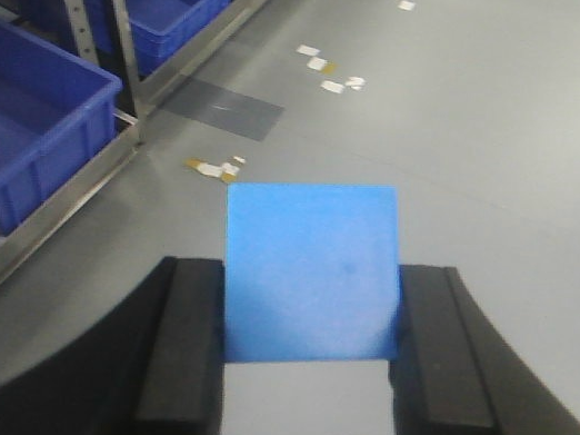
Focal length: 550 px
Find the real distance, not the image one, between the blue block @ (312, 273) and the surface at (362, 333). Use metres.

0.02 m

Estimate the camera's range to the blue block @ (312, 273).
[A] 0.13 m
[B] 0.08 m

A

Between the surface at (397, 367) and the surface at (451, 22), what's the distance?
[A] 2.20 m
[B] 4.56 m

A

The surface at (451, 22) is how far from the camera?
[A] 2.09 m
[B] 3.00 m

A

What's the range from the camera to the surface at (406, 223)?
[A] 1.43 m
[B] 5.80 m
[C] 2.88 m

A

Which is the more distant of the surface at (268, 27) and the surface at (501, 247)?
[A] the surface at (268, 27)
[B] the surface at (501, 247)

A

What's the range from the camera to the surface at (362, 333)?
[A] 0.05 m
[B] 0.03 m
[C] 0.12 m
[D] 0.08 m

C

